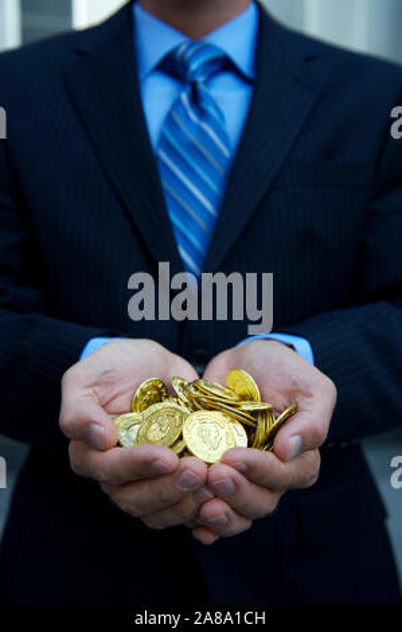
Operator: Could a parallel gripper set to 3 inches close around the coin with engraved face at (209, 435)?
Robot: Yep
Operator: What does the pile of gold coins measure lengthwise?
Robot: About 5.2 inches
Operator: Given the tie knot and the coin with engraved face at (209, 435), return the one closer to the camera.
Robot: The coin with engraved face
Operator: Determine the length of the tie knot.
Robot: About 2.1 inches
